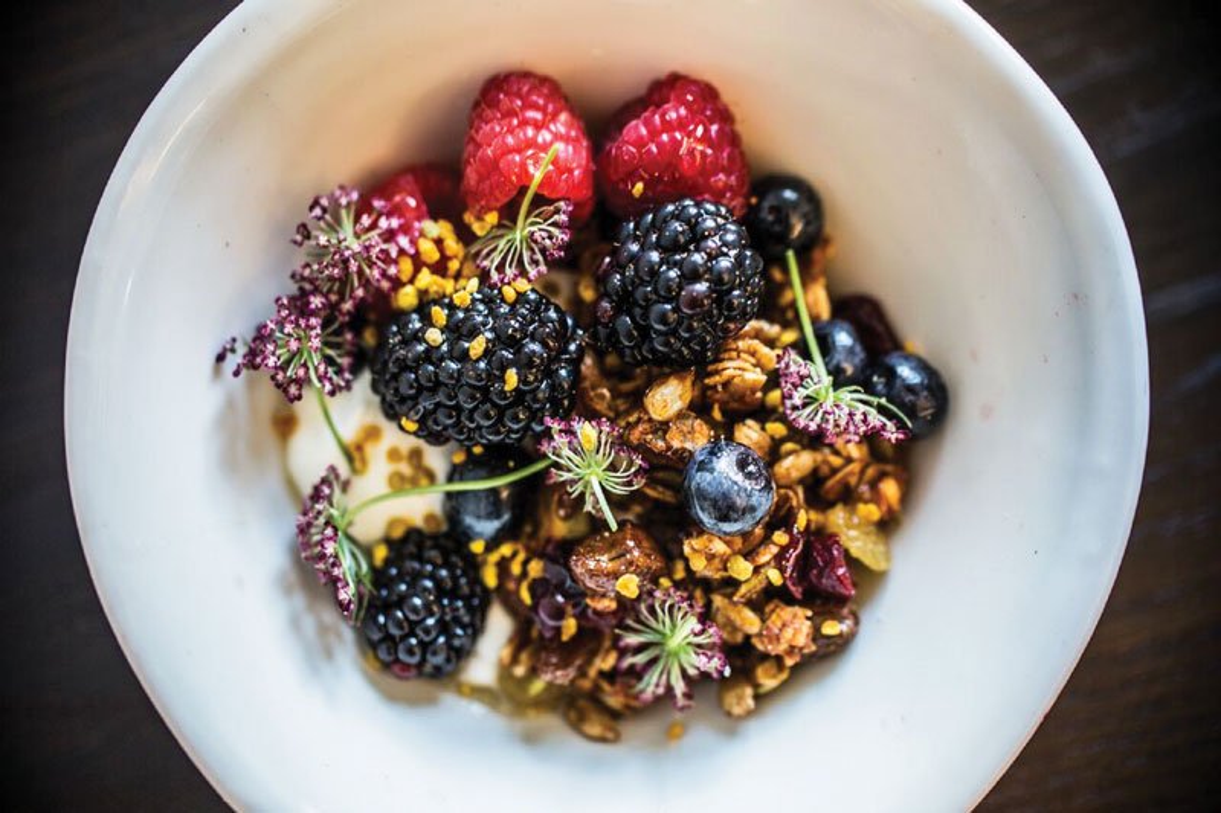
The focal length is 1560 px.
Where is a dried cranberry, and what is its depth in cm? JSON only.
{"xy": [815, 566], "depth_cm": 22.4}
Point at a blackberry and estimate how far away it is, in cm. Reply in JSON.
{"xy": [478, 366], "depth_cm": 21.0}
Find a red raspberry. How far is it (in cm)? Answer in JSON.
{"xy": [673, 150], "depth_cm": 21.8}
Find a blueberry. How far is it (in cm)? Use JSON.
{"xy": [728, 488], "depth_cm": 20.9}
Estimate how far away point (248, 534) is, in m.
0.23
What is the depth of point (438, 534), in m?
0.23
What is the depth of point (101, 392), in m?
0.21
